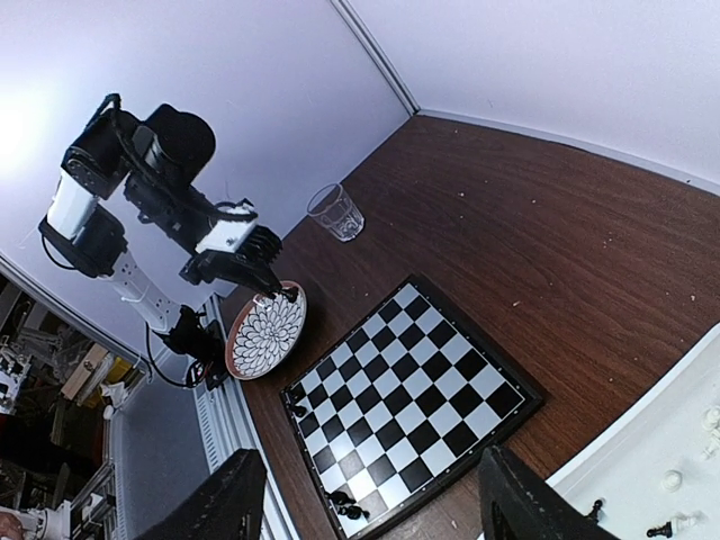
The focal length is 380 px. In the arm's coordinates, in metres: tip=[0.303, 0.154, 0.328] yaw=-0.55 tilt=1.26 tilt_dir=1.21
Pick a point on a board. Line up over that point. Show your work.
Board: at (403, 404)
Where the gripper would land: (541, 524)
Error right in the picture ≈ -0.134 m
Error up in the picture ≈ 0.170 m
Picture right, in the arm's axes = (cos(yaw), sin(yaw)) = (cos(-0.55), sin(-0.55)) = (0.853, -0.523)
Picture up, in the arm's axes = (-sin(yaw), cos(yaw)) = (0.523, 0.853)
Move = error right × picture right + error up × picture up = -0.134 × (0.853, -0.523) + 0.170 × (0.523, 0.853) = (-0.025, 0.215) m
Goal = tip + move = (0.303, 0.154) + (-0.025, 0.215) = (0.278, 0.369) m
Length of the move = √((-0.025)² + 0.215²) = 0.216 m
Lined up before the move (within 0.02 m)? 0.216 ≥ 0.02, so no
